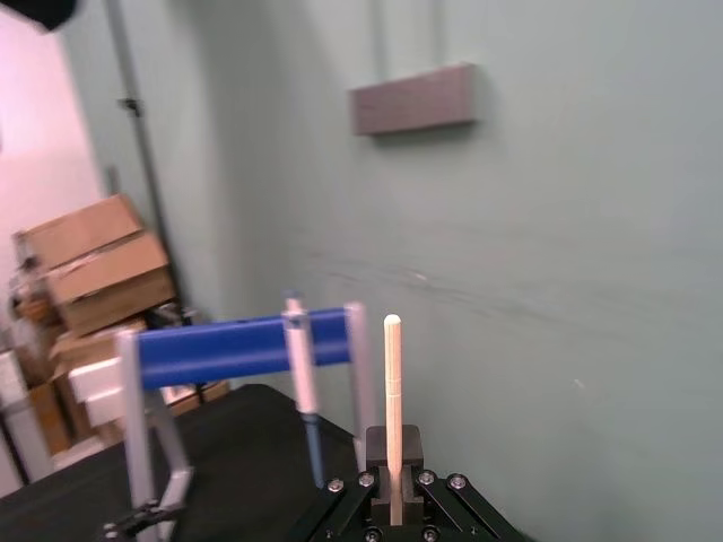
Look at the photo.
> camera to pixel column 280, row 213 distance pls
Answer in centimeters. Just the number.
121
> In the actual world, pixel column 481, row 473 is how far from pixel column 620, row 489? Answer in centimeters. Just the number.
28
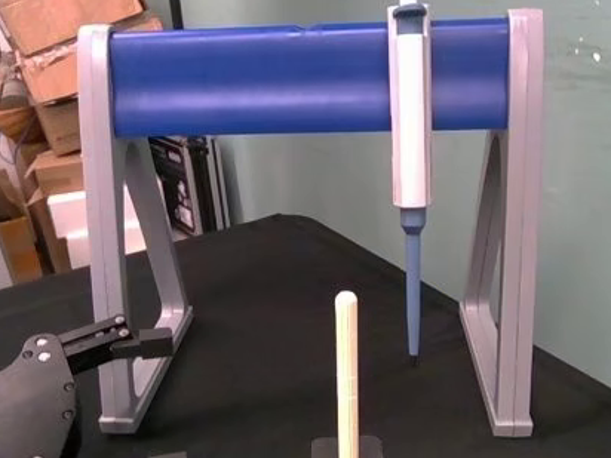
> camera to pixel column 25, row 254 distance pls
Answer in centimeters. Just the number.
203
> In the actual world, pixel column 111, row 18 is how far from pixel column 25, row 254? Answer in centimeters. Just the number.
91
